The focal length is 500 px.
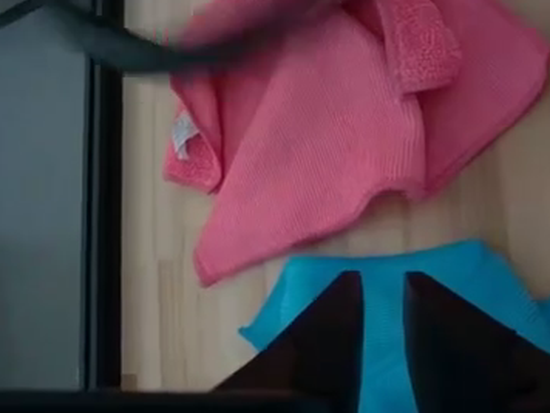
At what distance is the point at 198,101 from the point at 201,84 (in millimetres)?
11

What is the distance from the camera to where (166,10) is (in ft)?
1.266

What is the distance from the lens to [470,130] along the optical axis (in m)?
0.223

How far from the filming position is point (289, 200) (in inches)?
10.75

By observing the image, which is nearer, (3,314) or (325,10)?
(325,10)

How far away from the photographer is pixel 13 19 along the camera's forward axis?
2263 mm

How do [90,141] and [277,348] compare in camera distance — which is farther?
[90,141]

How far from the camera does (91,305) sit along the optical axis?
0.369 m

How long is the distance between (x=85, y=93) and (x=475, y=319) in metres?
0.383

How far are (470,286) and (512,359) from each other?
15.6cm

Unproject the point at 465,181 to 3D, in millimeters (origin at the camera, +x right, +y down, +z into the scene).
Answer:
(88, -11, 222)

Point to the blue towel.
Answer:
(467, 293)

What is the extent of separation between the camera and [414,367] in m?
0.092

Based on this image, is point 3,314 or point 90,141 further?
point 3,314

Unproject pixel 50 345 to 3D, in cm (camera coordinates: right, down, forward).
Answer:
(-75.9, 47.7, 181.9)

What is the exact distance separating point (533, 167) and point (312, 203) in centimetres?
11.1

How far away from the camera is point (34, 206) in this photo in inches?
78.51

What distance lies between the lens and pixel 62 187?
191.1 cm
